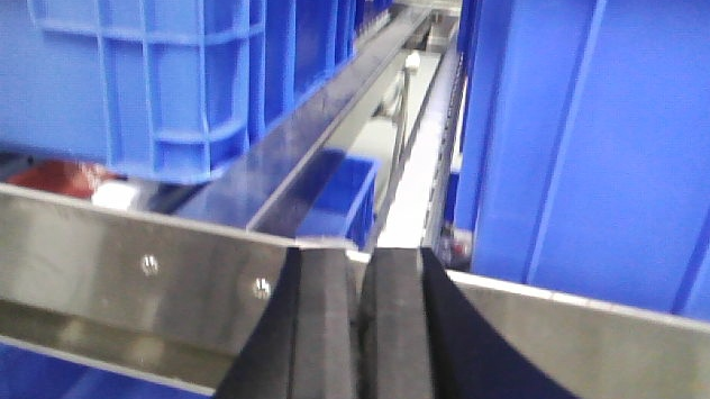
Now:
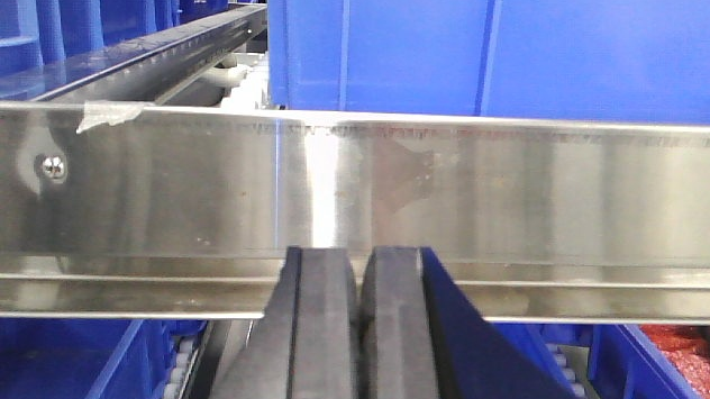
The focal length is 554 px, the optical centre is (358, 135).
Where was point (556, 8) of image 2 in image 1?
out of view
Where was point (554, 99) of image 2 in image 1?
out of view
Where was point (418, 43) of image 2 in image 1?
[630, 207]
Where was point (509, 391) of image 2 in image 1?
on the gripper
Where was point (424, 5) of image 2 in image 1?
[644, 172]
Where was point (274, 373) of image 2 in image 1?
on the gripper
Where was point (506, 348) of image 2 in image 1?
on the gripper
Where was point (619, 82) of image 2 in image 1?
out of view
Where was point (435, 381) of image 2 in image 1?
on the gripper
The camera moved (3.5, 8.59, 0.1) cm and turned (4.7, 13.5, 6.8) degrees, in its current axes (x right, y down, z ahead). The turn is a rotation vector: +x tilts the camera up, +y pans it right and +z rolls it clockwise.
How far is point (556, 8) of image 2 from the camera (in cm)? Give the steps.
Match in image 1: out of view, so can't triangulate
Depth ≈ 25.9 cm
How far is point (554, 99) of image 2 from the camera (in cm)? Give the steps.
Match in image 1: out of view, so can't triangulate
Depth ≈ 27.5 cm
